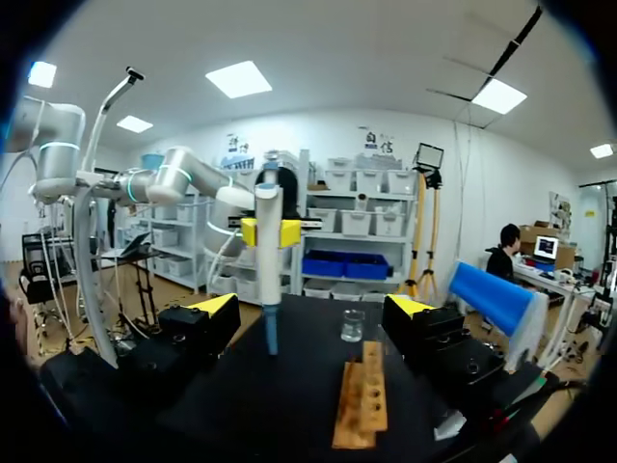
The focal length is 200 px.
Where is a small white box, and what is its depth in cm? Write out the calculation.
Position in the image: (337, 178)
Opposite edges: (326, 181), (351, 181)
Span in pixels = 351 - 326 = 25 px
True span ~ 25.9 cm
Depth = focal length * true span / span in pixels = 200 * 25.9 / 25 = 207.2 cm
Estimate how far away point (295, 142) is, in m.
2.58
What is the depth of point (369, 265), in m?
1.85
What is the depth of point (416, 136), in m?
2.27
